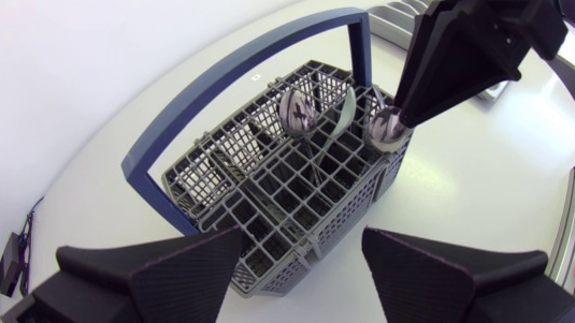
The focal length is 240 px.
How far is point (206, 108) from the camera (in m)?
0.434
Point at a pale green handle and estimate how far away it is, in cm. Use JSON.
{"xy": [346, 104], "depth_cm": 18.5}
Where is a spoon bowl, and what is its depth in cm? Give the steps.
Pixel: (296, 109)
Opposite edges: (288, 90), (306, 135)
Apparent size = √((306 - 288)² + (135 - 90)²) = 48 px
Physical size ≈ 4.0 cm
Distance = focal length · physical size / apparent size = 240 · 4.0 / 48 = 20.0 cm
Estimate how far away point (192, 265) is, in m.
0.064
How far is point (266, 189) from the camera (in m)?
0.194
